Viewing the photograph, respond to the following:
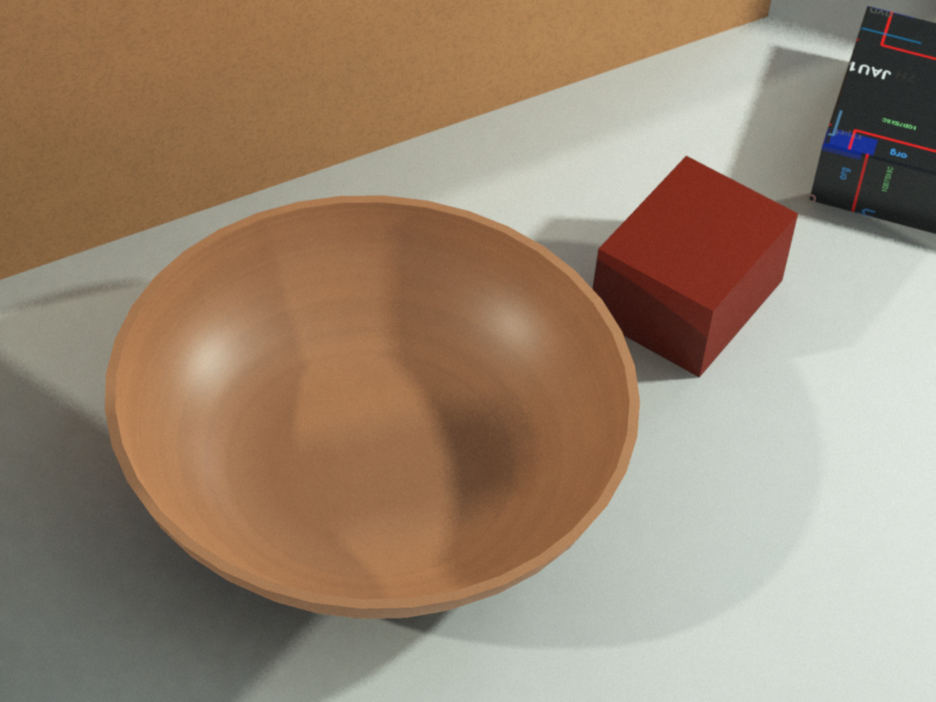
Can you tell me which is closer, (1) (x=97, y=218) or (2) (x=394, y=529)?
(2) (x=394, y=529)

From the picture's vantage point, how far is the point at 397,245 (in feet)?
2.469

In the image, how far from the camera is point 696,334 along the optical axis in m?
0.747

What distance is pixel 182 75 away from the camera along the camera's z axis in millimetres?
744

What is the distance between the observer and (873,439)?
74.8cm

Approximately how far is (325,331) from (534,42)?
13.5 centimetres

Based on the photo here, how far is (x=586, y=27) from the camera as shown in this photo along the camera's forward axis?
0.825m

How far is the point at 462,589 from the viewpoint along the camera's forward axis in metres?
0.655

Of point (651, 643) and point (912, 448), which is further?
point (912, 448)

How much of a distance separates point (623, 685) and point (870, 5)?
0.309 meters

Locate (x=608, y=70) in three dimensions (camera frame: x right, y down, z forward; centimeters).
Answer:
(4.9, -9.7, 84.8)

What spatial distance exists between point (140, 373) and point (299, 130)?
118mm

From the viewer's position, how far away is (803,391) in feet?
2.489

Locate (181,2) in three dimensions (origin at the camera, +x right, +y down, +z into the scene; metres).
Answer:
(-0.085, -0.103, 0.722)

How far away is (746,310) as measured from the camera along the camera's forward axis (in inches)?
30.25

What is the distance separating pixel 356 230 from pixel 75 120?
91 millimetres

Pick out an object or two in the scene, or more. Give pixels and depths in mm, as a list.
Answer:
- bowl (371,405): 739 mm
